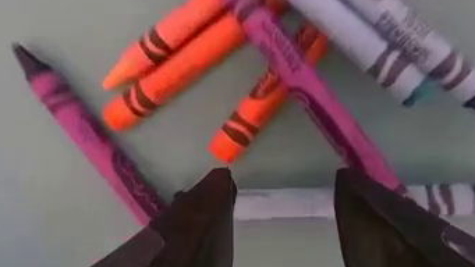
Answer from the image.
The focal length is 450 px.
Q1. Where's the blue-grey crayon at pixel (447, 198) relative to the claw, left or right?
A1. Right, I think.

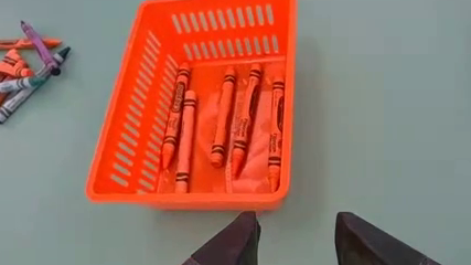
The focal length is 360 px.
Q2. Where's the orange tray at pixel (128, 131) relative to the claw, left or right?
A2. Left, I think.

